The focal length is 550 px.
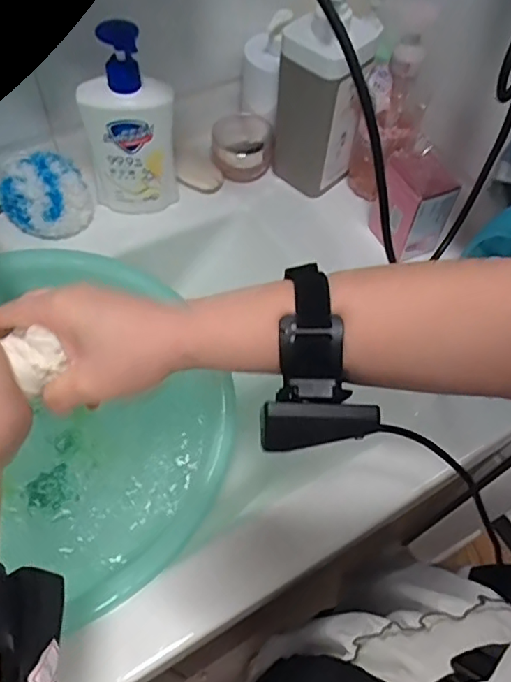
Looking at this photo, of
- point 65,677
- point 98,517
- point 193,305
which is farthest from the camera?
point 98,517

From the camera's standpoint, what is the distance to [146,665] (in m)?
0.389

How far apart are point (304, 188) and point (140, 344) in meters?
0.389

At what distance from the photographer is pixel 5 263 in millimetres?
541

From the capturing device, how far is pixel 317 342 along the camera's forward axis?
308mm

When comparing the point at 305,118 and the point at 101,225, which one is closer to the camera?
the point at 305,118

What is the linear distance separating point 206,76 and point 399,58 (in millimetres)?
252

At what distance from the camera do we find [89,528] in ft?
1.533

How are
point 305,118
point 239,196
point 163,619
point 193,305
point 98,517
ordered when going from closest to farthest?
point 193,305, point 163,619, point 98,517, point 305,118, point 239,196

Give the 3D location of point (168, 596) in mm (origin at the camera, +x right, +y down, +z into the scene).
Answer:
(-66, 192, 412)

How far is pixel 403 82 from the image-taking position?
1.719ft

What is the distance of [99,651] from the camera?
15.13 inches

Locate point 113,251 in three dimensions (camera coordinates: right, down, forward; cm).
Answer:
(-18.0, -11.3, 69.4)

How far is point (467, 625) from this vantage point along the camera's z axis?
32.5cm

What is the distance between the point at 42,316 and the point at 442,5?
47.9 cm

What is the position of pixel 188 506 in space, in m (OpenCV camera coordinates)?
(-0.056, 0.138, 0.457)

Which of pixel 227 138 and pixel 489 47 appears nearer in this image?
pixel 489 47

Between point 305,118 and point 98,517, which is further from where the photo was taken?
point 305,118

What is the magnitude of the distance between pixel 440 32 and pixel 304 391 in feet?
1.405

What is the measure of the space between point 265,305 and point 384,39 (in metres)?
0.393

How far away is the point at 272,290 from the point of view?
0.327 m

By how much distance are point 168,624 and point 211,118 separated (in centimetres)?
56.9

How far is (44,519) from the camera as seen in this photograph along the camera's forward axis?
466 mm
